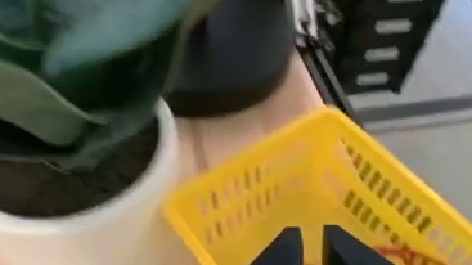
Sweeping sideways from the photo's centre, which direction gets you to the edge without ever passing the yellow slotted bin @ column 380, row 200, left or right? left
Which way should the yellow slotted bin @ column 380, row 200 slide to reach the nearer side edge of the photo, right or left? right
